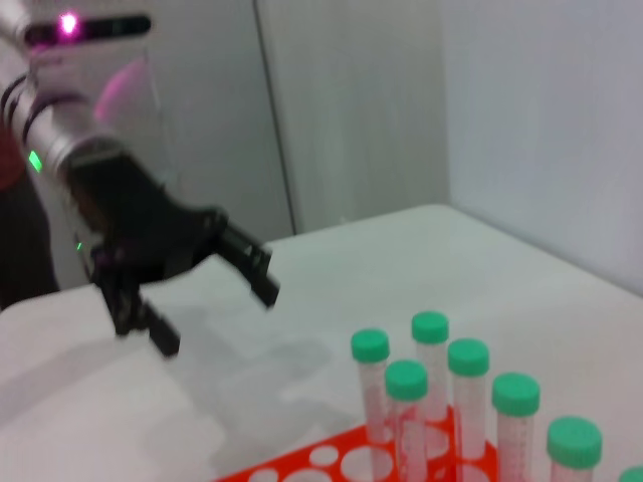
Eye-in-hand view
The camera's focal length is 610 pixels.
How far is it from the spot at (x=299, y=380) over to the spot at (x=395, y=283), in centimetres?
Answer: roughly 19.6 centimetres
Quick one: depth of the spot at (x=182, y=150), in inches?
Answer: roughly 88.8 inches
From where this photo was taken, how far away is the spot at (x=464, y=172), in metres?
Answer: roughly 0.845 metres
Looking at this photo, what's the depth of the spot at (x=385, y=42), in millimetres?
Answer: roughly 1342 millimetres
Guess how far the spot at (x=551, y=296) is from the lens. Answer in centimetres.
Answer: roughly 61.4 centimetres
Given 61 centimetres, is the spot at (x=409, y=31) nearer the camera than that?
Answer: no
